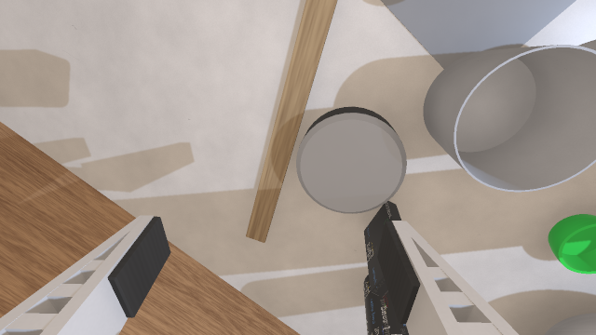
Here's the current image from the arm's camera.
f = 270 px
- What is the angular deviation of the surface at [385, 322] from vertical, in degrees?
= 0
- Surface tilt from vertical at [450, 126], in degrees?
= 0
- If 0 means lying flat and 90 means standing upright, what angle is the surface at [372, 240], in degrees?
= 90
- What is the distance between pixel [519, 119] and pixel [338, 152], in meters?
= 0.138
